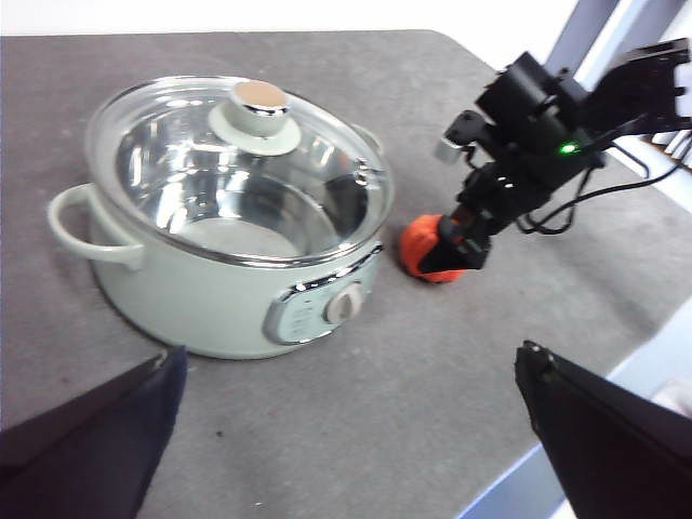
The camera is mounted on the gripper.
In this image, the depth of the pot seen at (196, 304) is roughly 0.361 meters.
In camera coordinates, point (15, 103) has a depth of 0.584 meters.
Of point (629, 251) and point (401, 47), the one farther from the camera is point (401, 47).
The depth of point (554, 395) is 0.113 meters.
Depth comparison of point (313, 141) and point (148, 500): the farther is point (313, 141).
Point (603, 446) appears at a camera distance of 0.096 meters.
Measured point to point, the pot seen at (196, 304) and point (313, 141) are 0.207 meters apart.
